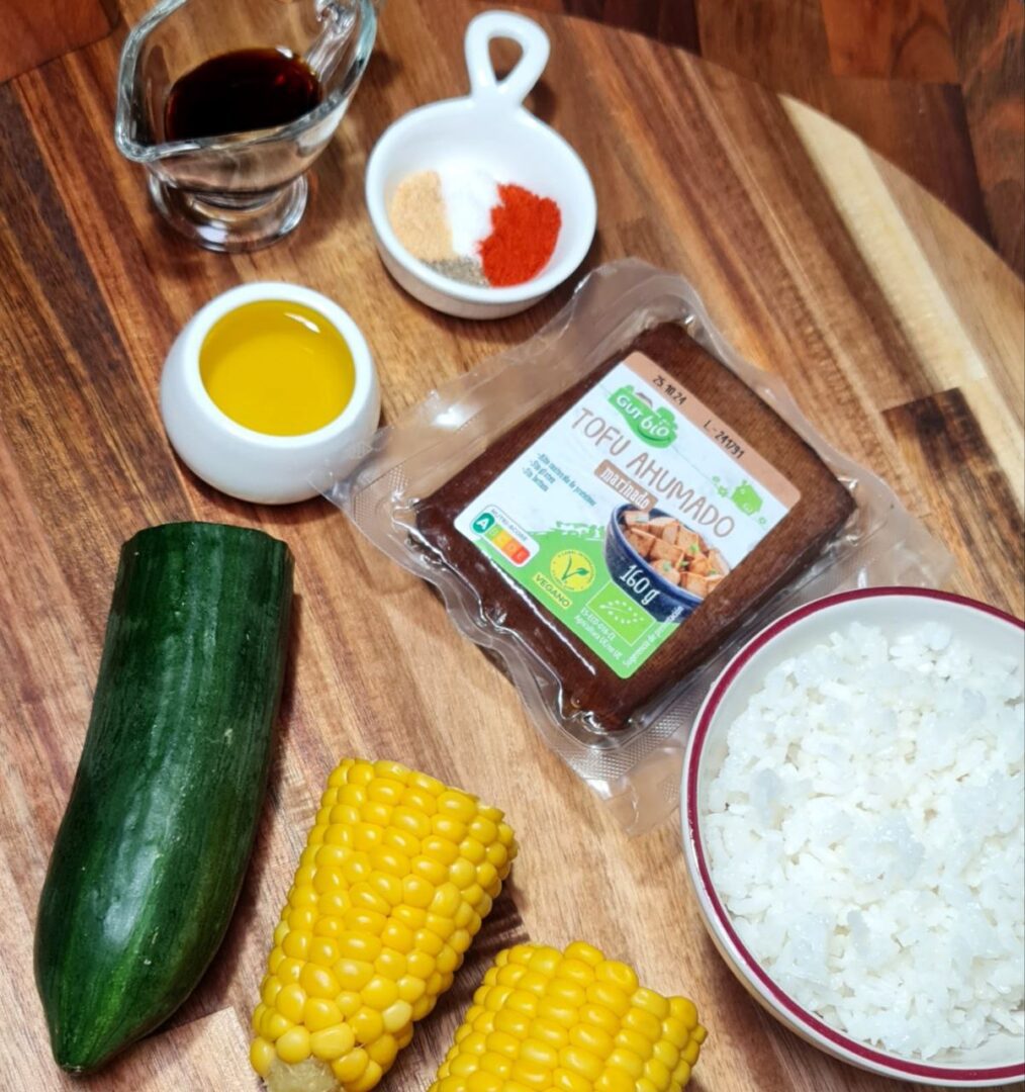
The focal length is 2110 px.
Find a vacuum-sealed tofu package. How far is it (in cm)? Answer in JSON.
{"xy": [627, 522], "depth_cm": 58.1}
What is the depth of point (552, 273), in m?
0.595
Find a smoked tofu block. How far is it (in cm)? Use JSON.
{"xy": [718, 609], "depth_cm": 57.8}
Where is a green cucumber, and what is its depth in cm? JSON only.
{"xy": [162, 786], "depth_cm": 51.6}
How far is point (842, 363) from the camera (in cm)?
61.6
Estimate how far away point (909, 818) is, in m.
0.549
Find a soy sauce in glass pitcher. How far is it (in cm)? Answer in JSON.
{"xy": [241, 94], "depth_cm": 58.9}
